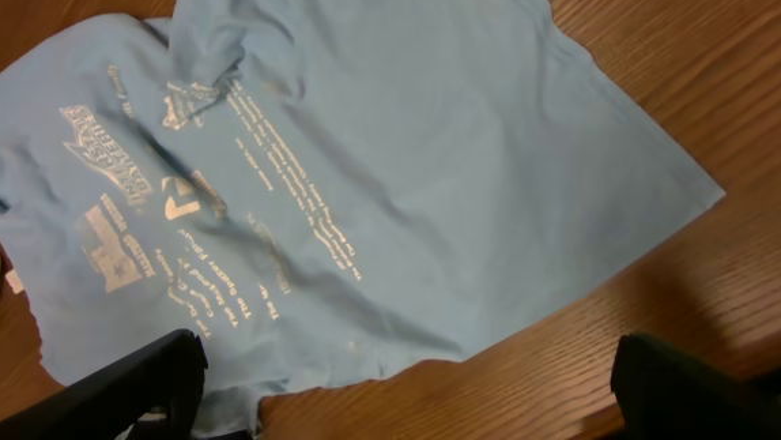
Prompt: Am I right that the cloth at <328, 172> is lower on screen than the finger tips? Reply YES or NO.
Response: NO

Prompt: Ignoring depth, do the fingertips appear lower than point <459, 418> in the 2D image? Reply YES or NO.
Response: NO

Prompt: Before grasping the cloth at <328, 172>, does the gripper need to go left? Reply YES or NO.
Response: YES

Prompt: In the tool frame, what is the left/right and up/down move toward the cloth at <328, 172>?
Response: Left: 6.8 cm and down: 6.6 cm

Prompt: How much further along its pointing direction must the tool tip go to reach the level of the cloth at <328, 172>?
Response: Around 27.0 cm

